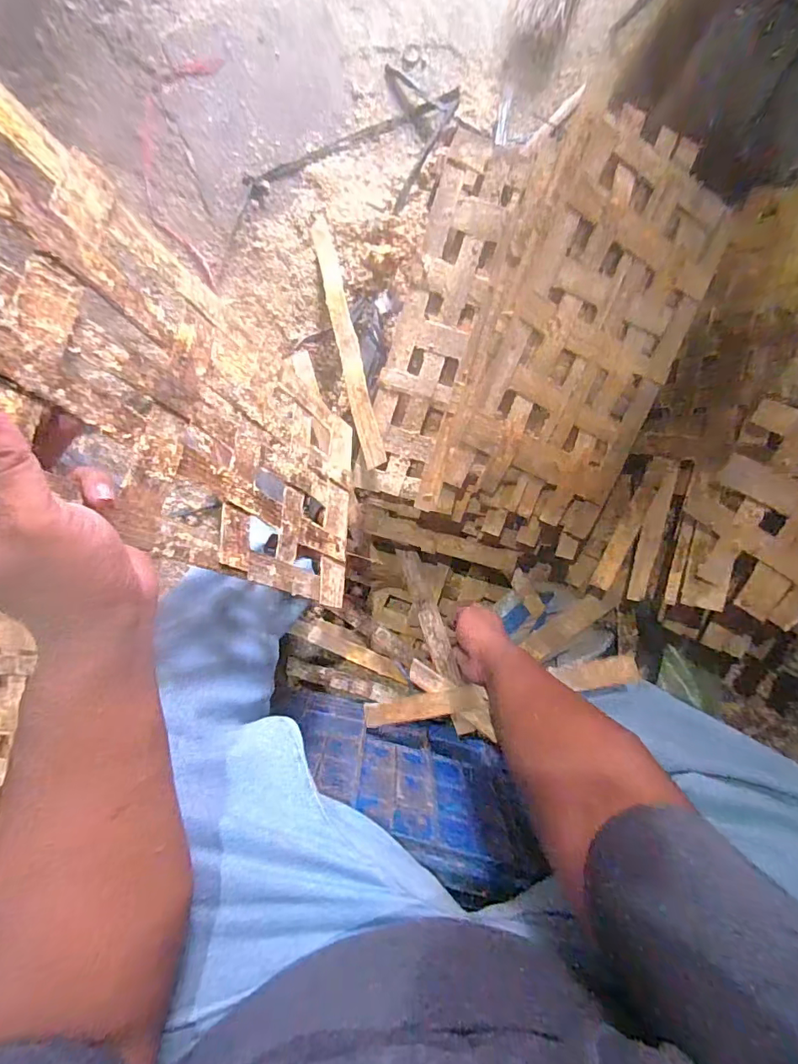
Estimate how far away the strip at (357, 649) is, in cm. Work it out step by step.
Edges: (300, 631), (405, 682)
Actual size ≈ 18.5 cm
Size in pixels = √((405 - 300)² + (682 - 631)²) = 117 px
Focal length ≈ 480 px
Distance = focal length · actual size / size in pixels = 480 · 18.5 / 117 = 75.9 cm
